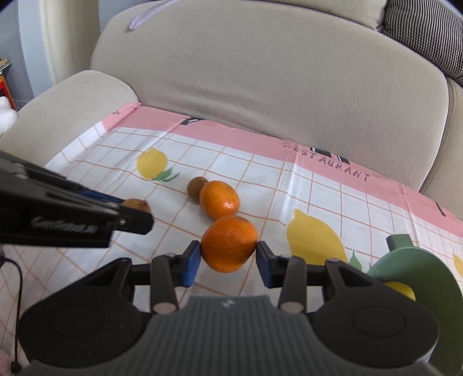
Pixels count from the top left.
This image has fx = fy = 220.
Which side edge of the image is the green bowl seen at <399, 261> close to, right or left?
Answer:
Right.
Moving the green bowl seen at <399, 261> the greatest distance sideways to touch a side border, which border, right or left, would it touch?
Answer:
Left.
